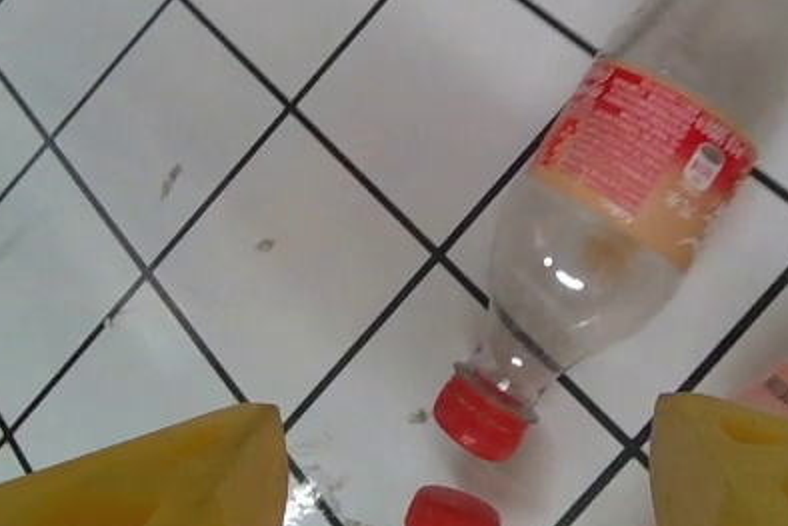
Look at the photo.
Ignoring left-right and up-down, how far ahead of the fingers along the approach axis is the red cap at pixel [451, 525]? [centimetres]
9.6 cm forward.
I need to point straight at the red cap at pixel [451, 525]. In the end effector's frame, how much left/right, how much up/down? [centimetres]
0.1 cm left, 13.8 cm down.
